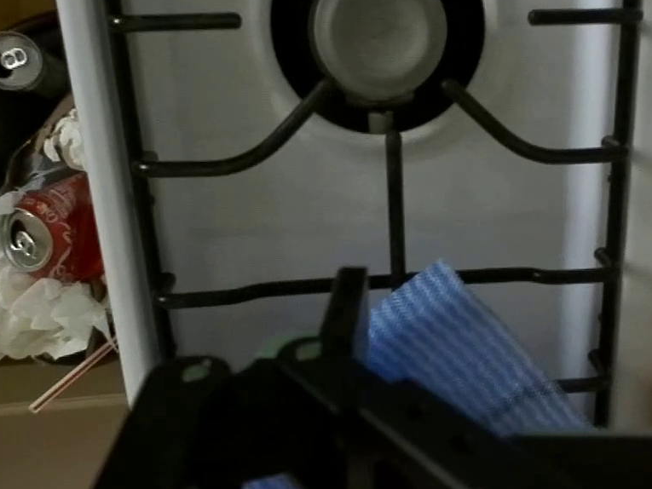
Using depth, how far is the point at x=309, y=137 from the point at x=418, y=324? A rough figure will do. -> 11 centimeters
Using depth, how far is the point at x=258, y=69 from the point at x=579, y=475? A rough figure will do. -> 25 centimeters
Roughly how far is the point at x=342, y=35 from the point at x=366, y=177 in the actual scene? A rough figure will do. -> 7 centimeters
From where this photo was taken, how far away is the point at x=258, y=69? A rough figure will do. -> 30 centimeters
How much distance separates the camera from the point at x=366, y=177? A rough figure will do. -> 32 centimeters
